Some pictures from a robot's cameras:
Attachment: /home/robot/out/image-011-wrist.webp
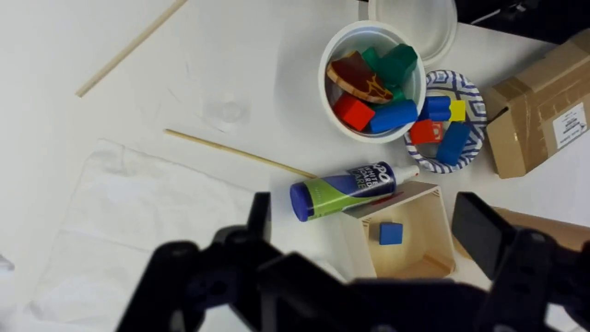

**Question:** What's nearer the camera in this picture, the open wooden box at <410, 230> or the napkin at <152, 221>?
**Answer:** the napkin

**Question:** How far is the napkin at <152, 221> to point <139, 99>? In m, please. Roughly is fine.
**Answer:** roughly 0.15m

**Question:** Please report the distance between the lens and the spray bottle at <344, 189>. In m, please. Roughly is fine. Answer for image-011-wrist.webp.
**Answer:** roughly 0.43m

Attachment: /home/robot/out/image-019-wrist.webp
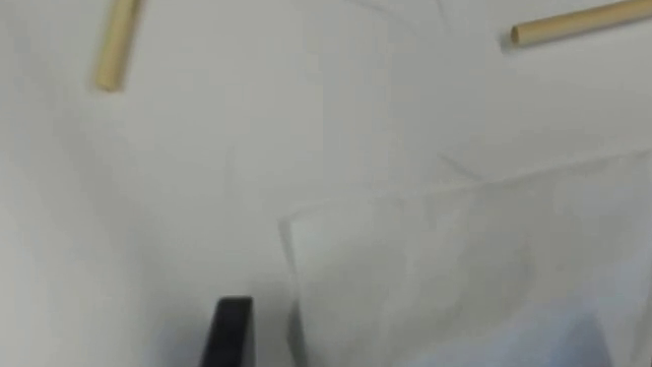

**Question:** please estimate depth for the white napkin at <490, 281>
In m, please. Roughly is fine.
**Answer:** roughly 0.18m

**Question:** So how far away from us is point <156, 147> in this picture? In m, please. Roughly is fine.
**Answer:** roughly 0.18m

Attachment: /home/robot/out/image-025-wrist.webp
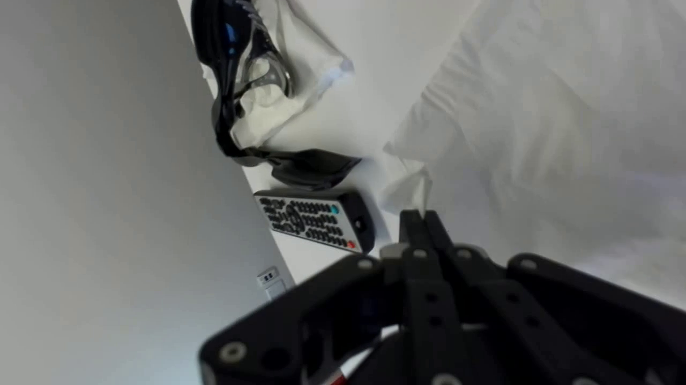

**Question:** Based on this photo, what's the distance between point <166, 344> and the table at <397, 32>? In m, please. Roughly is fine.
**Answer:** roughly 0.80m

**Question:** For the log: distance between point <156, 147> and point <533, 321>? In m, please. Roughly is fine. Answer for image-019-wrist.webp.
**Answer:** roughly 0.10m

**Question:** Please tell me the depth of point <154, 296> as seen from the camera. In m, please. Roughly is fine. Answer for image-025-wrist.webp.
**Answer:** roughly 0.76m

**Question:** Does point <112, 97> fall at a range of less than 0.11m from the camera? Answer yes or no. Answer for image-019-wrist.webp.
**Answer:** no

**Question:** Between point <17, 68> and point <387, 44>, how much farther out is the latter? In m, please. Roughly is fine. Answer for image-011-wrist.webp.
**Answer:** roughly 0.08m

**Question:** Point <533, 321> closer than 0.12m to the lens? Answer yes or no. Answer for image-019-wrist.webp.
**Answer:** no

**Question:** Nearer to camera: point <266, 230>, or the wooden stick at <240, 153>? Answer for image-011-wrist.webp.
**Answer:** point <266, 230>

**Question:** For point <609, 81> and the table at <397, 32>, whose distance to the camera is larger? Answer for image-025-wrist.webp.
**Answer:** the table at <397, 32>

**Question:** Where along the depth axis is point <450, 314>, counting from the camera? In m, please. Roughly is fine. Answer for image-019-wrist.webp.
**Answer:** roughly 0.18m

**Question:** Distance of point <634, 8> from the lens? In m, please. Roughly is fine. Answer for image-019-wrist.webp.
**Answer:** roughly 0.20m

